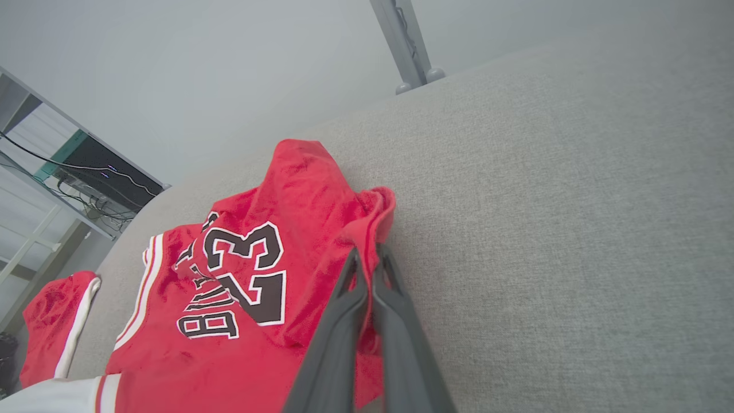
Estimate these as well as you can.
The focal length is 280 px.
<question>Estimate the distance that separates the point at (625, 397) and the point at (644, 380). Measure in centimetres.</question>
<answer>1.1 centimetres or so.</answer>
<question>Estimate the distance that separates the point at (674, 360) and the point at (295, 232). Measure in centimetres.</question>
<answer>21.4 centimetres or so.</answer>
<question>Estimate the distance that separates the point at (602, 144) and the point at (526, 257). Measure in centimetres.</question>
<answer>10.1 centimetres or so.</answer>
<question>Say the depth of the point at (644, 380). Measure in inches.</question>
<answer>Maybe 4.6 inches.</answer>
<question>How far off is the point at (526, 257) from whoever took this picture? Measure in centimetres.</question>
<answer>16.9 centimetres, roughly.</answer>
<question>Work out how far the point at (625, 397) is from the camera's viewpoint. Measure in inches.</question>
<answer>Roughly 4.6 inches from the viewpoint.</answer>
